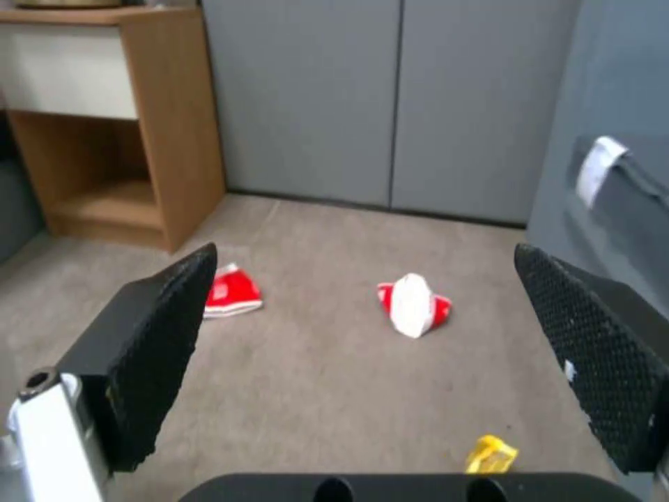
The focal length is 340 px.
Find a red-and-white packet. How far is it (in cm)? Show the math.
Pixel: (417, 311)
Endpoints: (389, 316), (431, 291)
Apparent size = √((431 - 389)² + (316 - 291)²) = 49 px
True size ≈ 9.3 cm
Distance = focal length · true size / apparent size = 340 · 9.3 / 49 = 64.5 cm
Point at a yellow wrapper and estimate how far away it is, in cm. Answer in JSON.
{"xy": [493, 455], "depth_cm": 50.1}
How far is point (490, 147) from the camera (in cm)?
91.5
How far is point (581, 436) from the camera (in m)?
0.530
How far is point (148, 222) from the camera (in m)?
0.895
